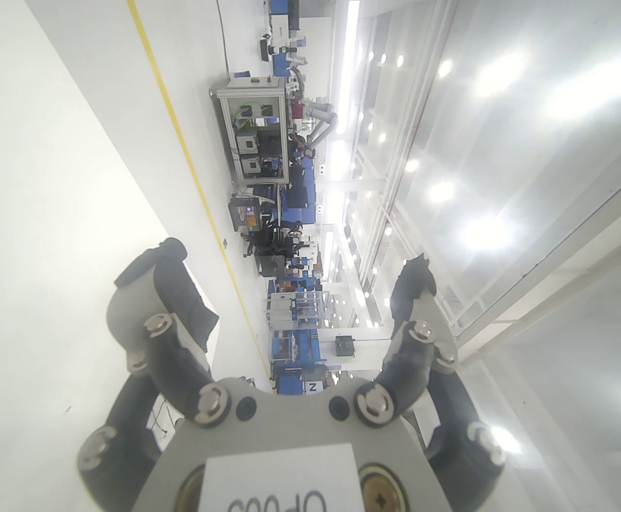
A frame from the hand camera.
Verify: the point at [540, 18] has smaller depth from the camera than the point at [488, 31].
Yes.

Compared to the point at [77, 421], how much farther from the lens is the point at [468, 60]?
Around 3.27 meters deeper.

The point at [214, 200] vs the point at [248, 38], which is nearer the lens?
That's the point at [214, 200].

